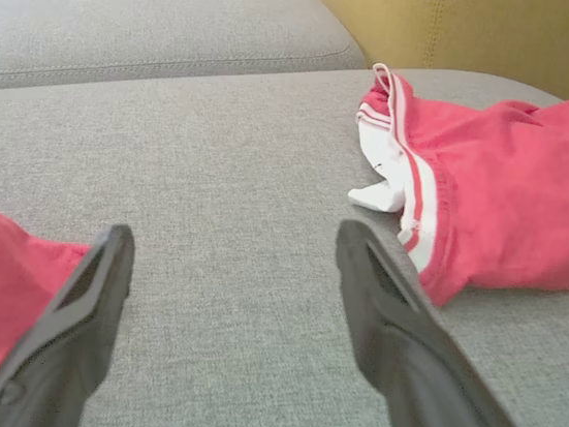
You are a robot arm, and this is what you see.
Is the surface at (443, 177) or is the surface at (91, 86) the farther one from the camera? I'd go with the surface at (91, 86).
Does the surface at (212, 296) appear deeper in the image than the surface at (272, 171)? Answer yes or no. no
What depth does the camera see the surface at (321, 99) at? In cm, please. Estimated at 38.4 centimetres.
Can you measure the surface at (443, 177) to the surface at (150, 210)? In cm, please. Approximately 14.6 centimetres.
